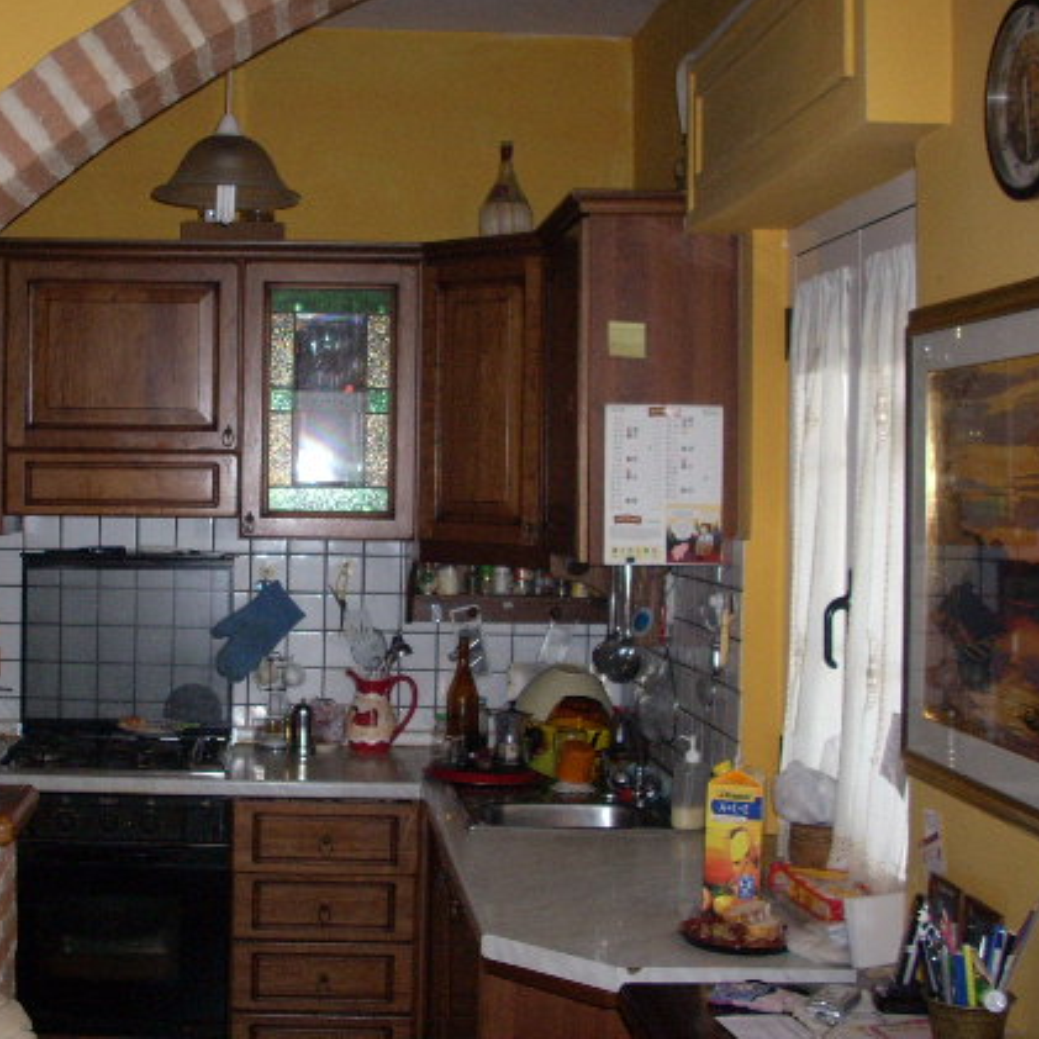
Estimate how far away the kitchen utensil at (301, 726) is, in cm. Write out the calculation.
Edge pixels: (300, 700), (302, 759)
Real span: about 15.4 cm
Span in the image = sqrt((302 - 300)^2 + (759 - 700)^2) = 59 px
Focal length: about 1690 px
Distance from the camera = focal length * real span / span in the image = 1690 * 15.4 / 59 = 441.1 cm
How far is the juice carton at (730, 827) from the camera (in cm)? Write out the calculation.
Edge pixels: (726, 762), (719, 909)
Real span: about 25.3 cm
Span in the image = sqrt((726 - 719)^2 + (909 - 762)^2) = 147 px
Distance from the camera = focal length * real span / span in the image = 1690 * 25.3 / 147 = 290.9 cm
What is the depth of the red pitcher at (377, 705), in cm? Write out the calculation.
Edge pixels: (382, 674), (382, 751)
Real span: about 20.1 cm
Span in the image = 751 - 674 = 77 px
Distance from the camera = focal length * real span / span in the image = 1690 * 20.1 / 77 = 441.2 cm
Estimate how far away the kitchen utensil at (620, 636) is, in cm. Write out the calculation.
Edge pixels: (618, 566), (618, 684)
Real span: about 29.1 cm
Span in the image = 684 - 566 = 118 px
Distance from the camera = focal length * real span / span in the image = 1690 * 29.1 / 118 = 416.8 cm
